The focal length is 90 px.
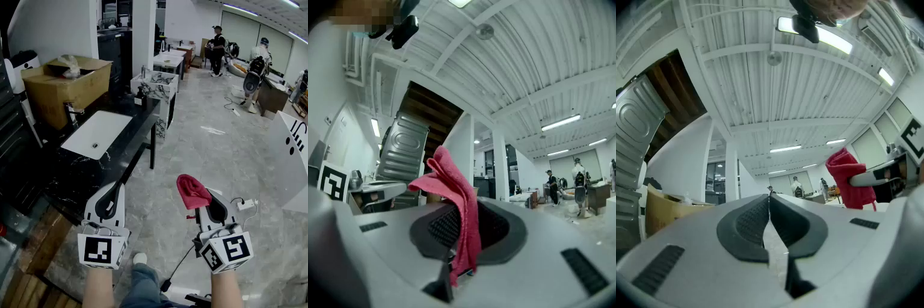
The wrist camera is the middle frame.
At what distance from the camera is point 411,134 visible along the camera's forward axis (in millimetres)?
1124

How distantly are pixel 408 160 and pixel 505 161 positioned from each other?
1939 millimetres

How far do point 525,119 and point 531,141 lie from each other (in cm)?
156.9

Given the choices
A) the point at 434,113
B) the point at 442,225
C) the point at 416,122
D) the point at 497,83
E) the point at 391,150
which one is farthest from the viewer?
the point at 434,113

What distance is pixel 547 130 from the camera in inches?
95.68

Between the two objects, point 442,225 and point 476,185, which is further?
point 476,185

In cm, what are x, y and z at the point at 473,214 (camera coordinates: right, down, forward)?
(1.2, 7.0, 9.3)

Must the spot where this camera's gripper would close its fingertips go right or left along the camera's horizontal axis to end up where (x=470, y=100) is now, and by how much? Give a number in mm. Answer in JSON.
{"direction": "right", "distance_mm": 154}

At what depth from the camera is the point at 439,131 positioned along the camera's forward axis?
7.373 feet

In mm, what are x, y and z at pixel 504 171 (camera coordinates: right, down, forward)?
(956, 408, 1904)

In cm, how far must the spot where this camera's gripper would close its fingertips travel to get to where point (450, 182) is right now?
2.9

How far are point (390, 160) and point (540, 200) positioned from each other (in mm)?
6131

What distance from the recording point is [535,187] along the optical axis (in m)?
4.05

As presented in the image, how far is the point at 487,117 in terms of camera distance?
201.4cm

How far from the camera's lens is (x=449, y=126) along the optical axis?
224.6 centimetres

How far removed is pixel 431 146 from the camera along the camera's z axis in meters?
2.41

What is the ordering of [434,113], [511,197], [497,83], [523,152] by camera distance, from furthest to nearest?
[523,152], [511,197], [434,113], [497,83]

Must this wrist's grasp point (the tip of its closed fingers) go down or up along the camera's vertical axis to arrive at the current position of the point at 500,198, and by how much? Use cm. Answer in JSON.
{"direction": "down", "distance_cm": 78.3}

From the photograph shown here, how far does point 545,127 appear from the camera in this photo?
1.87 m

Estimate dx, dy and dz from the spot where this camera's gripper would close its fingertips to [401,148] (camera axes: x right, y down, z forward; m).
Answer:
(-0.730, -0.114, 0.909)

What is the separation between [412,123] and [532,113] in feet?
9.05

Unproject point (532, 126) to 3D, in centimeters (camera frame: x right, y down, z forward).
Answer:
(230.7, -91.7, 240.9)

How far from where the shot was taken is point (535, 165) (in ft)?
14.54

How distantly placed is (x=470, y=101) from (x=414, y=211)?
197.2 centimetres

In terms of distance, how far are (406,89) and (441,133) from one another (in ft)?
4.26

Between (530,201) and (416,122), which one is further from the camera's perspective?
(530,201)

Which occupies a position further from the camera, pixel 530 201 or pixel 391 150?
pixel 530 201
